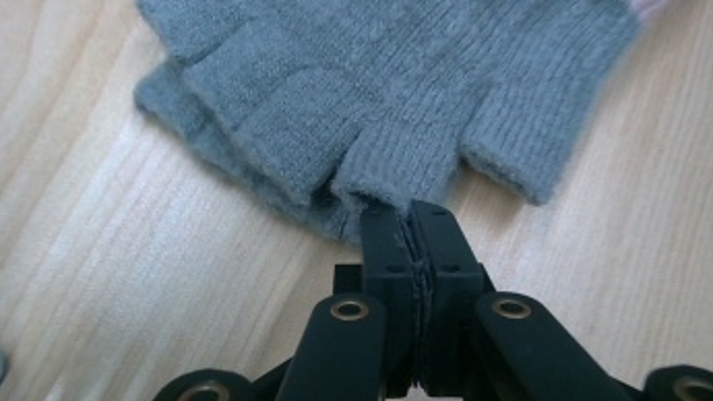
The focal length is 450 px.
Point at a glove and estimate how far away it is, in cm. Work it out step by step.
Location: (389, 94)
Edges: (160, 120), (585, 120)
Apparent span = 585 − 160 = 425 px
Real span ≈ 11.9 cm
Depth = focal length × real span / apparent span = 450 × 11.9 / 425 = 12.6 cm
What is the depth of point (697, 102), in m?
0.145
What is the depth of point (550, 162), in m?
0.122
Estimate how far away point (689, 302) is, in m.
0.127
